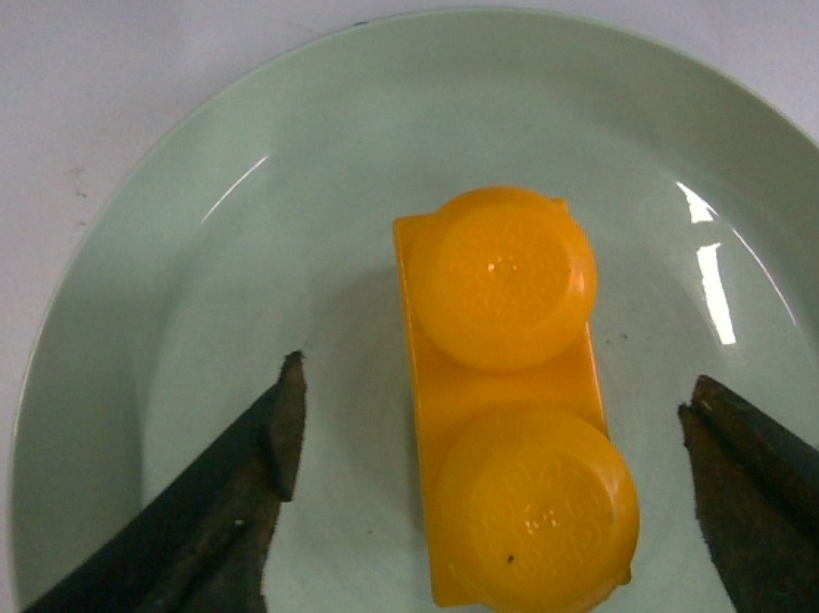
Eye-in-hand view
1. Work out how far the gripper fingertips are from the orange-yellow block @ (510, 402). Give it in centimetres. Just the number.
1.3
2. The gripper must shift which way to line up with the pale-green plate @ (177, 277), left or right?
left
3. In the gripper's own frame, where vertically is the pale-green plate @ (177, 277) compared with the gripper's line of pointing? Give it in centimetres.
0.4 up
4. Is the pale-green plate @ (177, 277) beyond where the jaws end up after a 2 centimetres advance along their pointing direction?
yes
